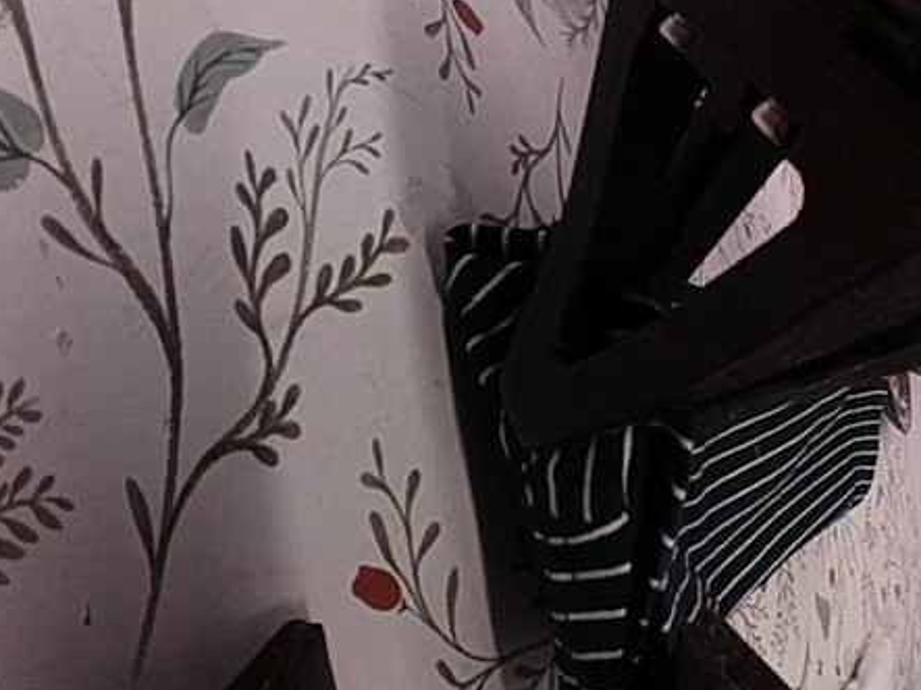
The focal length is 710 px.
in-hand camera vertical offset from the tool axis to the striped cloth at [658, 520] ... Up: 1.6 cm
the striped cloth left or right of hand ... Right
TCP approach offset of the striped cloth ... 1.1 cm
